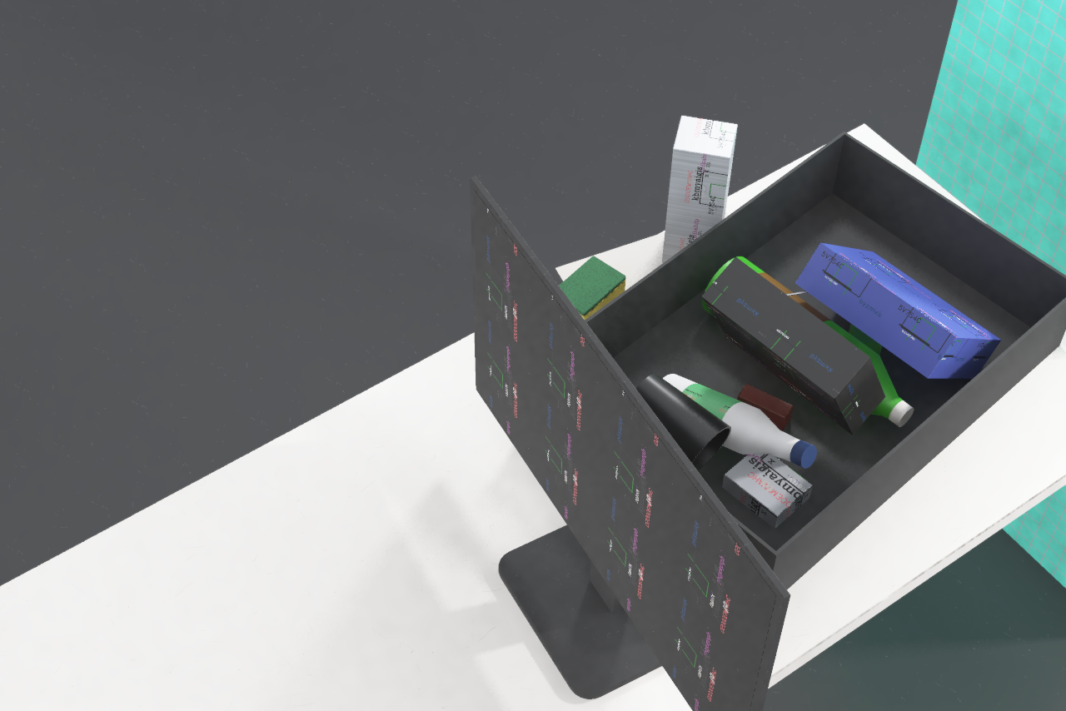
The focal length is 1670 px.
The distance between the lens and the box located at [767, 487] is 2.1 m.
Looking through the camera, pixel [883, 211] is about 2.4 m away.
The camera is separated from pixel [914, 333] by 2.1 m.
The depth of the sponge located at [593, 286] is 2.3 m.
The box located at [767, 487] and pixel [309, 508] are 0.6 m apart.
